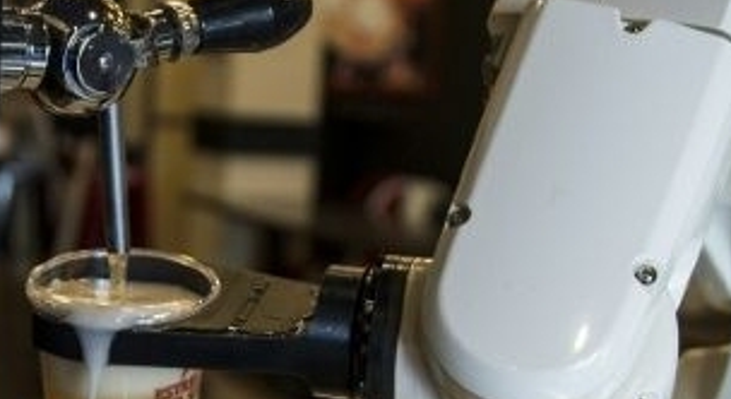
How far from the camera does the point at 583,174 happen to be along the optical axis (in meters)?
0.80

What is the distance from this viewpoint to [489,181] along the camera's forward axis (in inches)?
31.6

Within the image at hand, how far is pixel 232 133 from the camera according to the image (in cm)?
650

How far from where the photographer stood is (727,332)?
1718 millimetres

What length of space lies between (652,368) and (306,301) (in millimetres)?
167

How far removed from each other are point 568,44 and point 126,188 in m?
0.21

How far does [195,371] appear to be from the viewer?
0.86 meters

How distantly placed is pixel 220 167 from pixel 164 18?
5.77m

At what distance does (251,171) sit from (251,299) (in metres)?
5.71

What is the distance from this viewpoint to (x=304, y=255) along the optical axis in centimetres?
548

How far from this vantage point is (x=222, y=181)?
6.54 metres

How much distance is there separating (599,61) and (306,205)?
4790mm

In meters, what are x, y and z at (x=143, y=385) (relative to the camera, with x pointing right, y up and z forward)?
(-0.10, -0.08, 0.84)

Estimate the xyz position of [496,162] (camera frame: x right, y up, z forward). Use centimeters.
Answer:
(6, 2, 81)

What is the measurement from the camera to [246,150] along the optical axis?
655 centimetres

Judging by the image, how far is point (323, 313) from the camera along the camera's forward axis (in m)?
0.84

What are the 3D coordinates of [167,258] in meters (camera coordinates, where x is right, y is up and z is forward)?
(-0.09, -0.03, 0.88)

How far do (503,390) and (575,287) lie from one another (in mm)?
53
